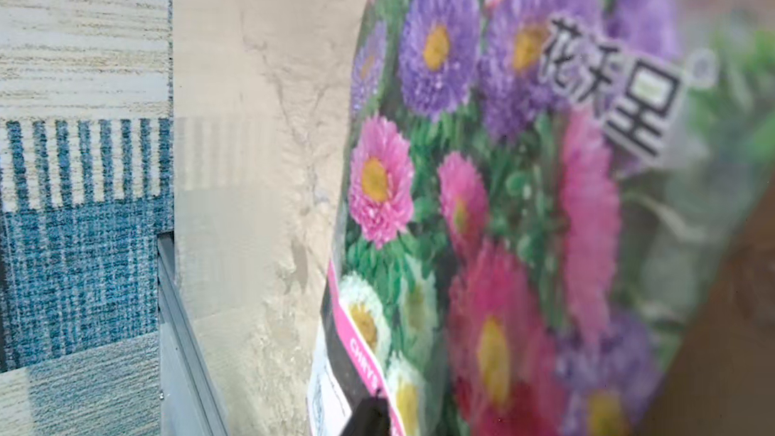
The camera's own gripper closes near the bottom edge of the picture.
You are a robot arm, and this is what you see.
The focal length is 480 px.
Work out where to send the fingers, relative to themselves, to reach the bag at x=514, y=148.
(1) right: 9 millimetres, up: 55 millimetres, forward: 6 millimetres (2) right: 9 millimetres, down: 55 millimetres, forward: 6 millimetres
1
